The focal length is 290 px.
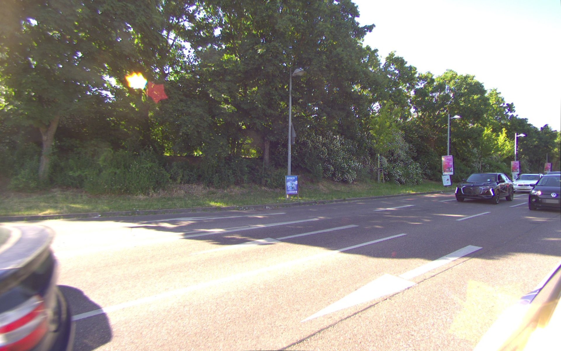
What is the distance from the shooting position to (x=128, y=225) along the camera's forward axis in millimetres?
7937

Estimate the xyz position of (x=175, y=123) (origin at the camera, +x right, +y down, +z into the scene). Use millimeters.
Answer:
(-4608, -2110, 13162)

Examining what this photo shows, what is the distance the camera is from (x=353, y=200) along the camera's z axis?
597 inches

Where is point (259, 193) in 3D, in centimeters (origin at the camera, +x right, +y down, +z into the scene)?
(-92, 107, 1519)

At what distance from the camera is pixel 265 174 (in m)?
16.5

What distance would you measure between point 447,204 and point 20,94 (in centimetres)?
1854

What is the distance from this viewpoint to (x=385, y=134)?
73.9 ft

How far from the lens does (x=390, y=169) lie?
78.1 ft

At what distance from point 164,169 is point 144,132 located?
4159 millimetres

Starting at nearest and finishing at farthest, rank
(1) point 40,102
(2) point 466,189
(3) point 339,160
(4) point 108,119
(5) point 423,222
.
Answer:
1. (5) point 423,222
2. (1) point 40,102
3. (2) point 466,189
4. (4) point 108,119
5. (3) point 339,160

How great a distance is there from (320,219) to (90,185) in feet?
31.1

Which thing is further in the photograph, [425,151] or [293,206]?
[425,151]

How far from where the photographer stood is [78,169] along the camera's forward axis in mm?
12176

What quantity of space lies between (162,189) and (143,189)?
2.75ft

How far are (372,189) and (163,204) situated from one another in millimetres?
13662

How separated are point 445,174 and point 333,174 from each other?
1119 cm

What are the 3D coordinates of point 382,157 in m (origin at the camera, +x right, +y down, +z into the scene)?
(9.50, -1.23, 26.08)

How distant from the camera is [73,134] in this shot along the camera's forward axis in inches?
603

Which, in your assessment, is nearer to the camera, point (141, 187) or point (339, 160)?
point (141, 187)

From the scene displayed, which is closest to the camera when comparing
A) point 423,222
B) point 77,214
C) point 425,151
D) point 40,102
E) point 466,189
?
point 423,222

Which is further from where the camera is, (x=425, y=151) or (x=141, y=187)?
(x=425, y=151)

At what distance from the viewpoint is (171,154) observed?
18088 mm

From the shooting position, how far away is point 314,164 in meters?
20.3
